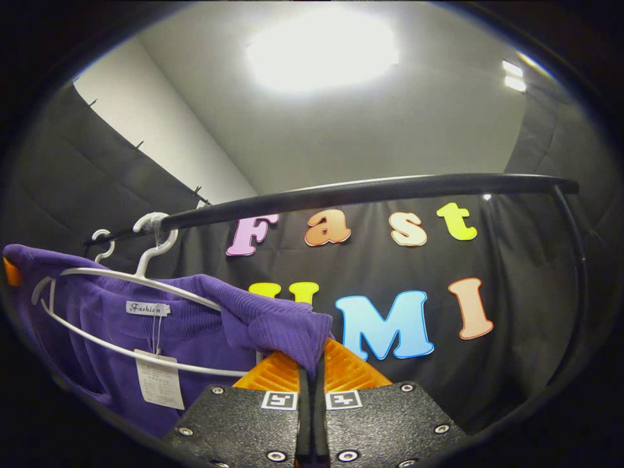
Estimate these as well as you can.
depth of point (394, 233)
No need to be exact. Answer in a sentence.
The depth is 90 centimeters.
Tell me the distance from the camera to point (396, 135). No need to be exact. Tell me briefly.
Roughly 184 centimeters.
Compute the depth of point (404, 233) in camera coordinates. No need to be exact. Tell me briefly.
89 centimeters, roughly.
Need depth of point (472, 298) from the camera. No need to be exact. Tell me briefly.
59 centimeters, roughly.
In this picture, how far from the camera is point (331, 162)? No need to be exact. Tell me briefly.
Roughly 231 centimeters from the viewpoint.
